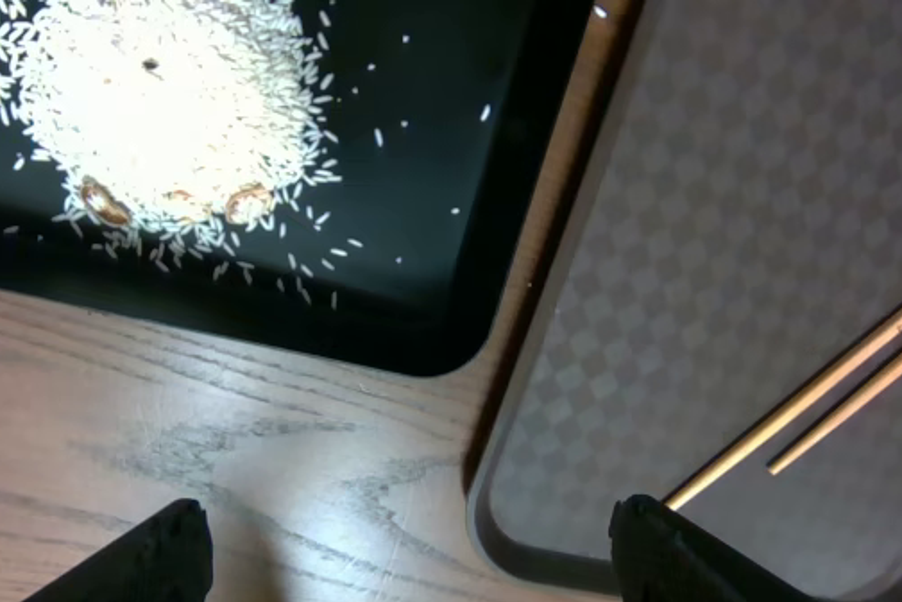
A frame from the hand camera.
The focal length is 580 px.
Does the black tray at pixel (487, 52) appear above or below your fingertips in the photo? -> Above.
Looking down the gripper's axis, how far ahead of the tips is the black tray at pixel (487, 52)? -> 0.184m.
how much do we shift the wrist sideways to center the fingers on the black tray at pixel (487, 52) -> 0.032m right.
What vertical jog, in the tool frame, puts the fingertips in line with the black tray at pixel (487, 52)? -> 0.067m up.
